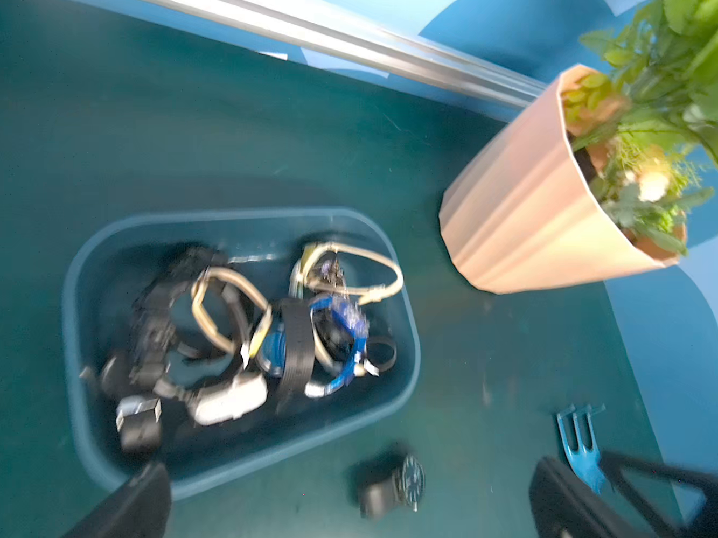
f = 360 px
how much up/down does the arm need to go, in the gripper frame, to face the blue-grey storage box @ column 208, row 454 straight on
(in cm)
Down 15 centimeters.
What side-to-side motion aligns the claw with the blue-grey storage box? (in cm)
Left 10 centimeters.
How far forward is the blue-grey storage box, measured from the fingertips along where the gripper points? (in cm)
10 centimeters.
